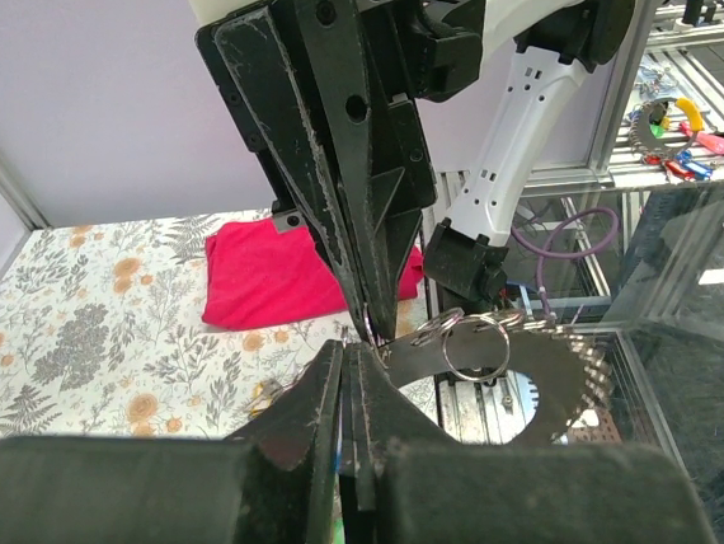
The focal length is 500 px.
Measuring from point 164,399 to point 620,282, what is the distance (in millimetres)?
1085

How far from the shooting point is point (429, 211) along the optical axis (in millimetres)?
814

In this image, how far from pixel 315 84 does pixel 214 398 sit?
0.515 metres

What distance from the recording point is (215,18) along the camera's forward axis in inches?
7.15

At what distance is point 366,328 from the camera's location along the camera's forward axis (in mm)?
168

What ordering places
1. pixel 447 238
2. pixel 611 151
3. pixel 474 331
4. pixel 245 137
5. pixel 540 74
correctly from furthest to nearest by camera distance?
1. pixel 611 151
2. pixel 447 238
3. pixel 540 74
4. pixel 245 137
5. pixel 474 331

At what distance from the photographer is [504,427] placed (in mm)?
541

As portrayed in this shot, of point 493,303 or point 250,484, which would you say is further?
point 493,303

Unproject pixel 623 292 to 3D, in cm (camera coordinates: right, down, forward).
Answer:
(63.1, 5.1, 119.9)

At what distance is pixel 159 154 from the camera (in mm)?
840

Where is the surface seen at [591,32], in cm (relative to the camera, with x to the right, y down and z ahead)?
(21.1, -22.0, 46.1)

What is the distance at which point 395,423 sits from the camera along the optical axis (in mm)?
83

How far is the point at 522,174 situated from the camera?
520 millimetres

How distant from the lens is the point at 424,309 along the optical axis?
0.670 meters

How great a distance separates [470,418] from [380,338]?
1.396 ft

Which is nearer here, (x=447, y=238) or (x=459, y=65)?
(x=459, y=65)

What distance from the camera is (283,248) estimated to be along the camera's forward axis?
2.489 ft

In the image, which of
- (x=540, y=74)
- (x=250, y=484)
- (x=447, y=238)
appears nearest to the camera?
(x=250, y=484)

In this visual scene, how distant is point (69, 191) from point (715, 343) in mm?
1289

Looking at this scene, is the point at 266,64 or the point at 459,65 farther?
the point at 459,65

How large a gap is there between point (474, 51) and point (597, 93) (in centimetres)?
55.1

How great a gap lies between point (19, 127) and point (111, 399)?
50.2 cm

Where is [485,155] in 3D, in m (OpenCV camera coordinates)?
(0.130, -0.122, 0.527)
